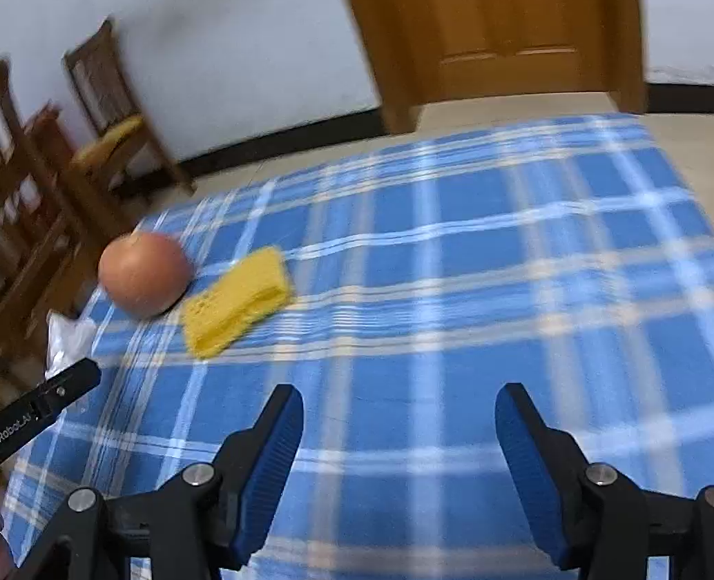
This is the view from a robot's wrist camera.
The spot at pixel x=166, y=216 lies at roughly 44.9 cm from the camera.
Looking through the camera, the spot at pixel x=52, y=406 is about 17.2 cm away.
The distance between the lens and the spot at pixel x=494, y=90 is 149.7 cm.
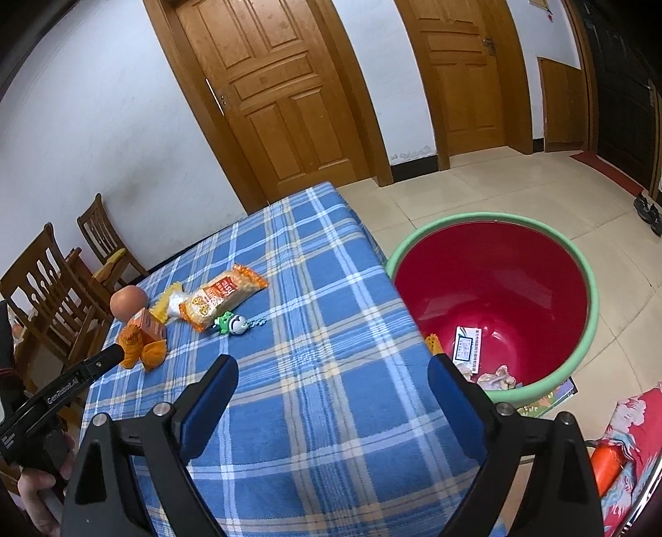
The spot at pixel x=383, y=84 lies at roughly 108.9 cm from the camera.
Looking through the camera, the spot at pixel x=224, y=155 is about 128.7 cm away.
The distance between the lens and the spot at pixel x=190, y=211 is 147.5 cm.
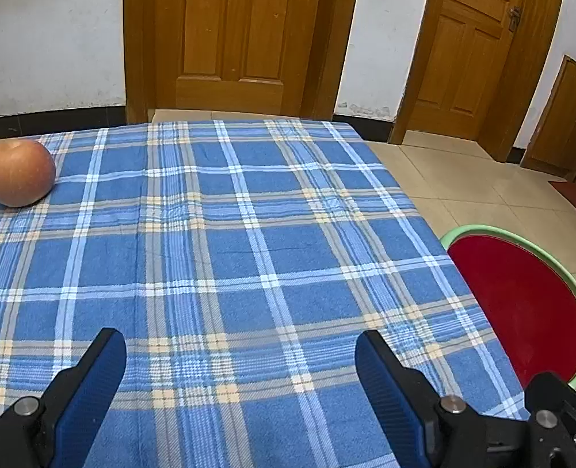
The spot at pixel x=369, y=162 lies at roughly 42.3 cm from the camera.
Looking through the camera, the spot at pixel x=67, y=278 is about 22.9 cm away.
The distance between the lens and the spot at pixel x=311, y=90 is 167.3 cm.
